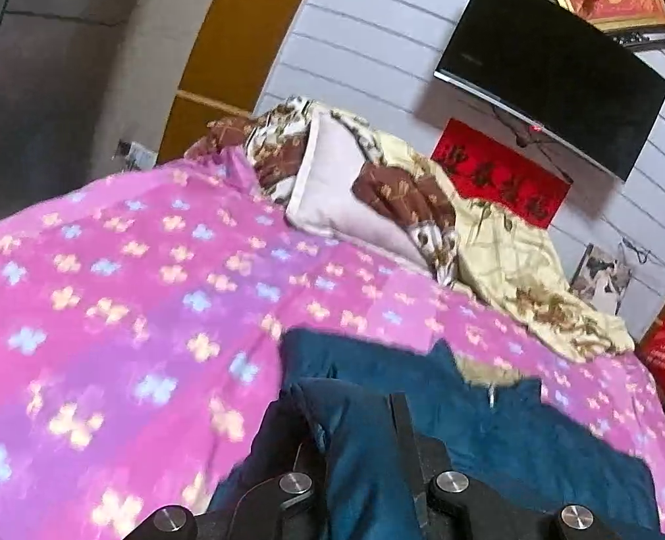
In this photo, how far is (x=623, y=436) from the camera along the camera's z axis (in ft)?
1.98

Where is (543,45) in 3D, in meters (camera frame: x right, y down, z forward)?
(0.630, -0.722, 1.003)

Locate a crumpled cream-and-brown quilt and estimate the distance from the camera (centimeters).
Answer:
(519, 254), 119.7 centimeters

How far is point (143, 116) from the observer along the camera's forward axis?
146.3 centimetres

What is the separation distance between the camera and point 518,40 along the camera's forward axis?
1.02 m

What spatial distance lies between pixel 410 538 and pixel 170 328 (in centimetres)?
43.7

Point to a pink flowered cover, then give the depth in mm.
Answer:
(97, 300), 437 mm

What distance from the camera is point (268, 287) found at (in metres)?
0.62

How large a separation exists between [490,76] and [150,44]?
4.220 ft

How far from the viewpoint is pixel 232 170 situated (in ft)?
3.27

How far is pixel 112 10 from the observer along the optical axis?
98.5cm

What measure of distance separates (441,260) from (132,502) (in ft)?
2.90

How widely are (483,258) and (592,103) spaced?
2.111ft

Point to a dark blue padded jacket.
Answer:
[558,458]

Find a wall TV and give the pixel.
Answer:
[552, 70]

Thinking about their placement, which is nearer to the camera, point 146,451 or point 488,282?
point 146,451

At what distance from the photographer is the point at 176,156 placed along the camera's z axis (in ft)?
4.80

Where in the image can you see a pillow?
[347,195]

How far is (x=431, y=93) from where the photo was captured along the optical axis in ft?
4.10

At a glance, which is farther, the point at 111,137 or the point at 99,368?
the point at 111,137

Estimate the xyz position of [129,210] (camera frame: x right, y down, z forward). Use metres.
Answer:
(-0.363, -0.113, 0.657)

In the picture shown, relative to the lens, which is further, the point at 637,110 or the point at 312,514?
the point at 637,110
